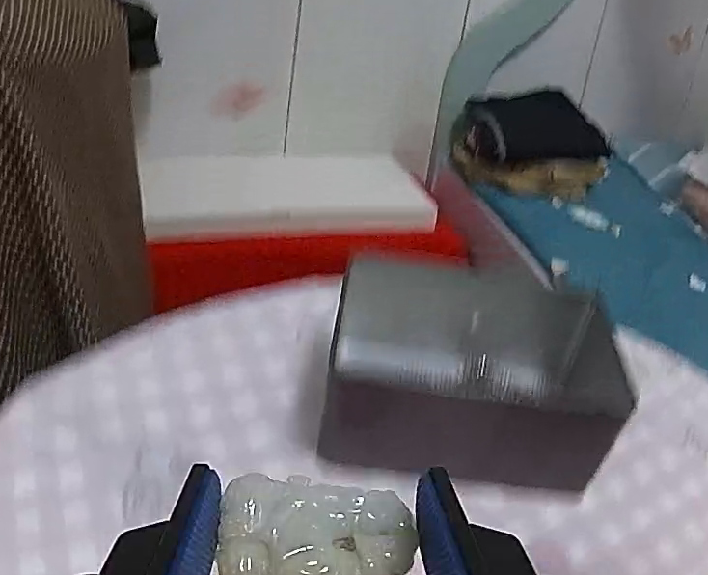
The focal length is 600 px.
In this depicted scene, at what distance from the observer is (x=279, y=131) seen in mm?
1358

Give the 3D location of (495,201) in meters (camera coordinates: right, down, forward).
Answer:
(0.302, -0.186, 1.237)

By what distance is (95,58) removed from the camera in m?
0.693

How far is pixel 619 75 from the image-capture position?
1.468 meters

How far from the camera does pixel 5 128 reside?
0.482 meters

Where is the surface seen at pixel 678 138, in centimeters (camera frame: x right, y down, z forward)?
(102.1, -48.2, 162.5)

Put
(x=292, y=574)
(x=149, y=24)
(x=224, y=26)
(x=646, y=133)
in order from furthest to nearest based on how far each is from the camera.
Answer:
(x=646, y=133)
(x=224, y=26)
(x=149, y=24)
(x=292, y=574)

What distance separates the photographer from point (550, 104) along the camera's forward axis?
50.86 inches

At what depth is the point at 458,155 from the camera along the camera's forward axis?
4.425 feet

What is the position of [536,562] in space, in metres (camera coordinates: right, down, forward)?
(0.087, 0.125, 0.244)

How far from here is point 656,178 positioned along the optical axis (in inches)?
56.81

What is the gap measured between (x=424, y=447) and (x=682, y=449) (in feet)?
0.586

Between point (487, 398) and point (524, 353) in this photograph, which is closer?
point (487, 398)

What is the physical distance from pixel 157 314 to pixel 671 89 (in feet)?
5.056

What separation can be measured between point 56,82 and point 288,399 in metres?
0.498

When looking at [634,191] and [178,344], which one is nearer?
[178,344]

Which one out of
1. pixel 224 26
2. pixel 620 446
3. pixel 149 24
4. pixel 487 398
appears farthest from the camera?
pixel 224 26

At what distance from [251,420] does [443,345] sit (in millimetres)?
120

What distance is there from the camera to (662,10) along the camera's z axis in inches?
54.04

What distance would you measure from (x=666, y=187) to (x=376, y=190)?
0.795m

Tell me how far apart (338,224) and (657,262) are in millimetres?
662

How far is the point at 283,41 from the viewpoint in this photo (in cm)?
123.6

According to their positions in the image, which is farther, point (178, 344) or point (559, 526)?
point (178, 344)
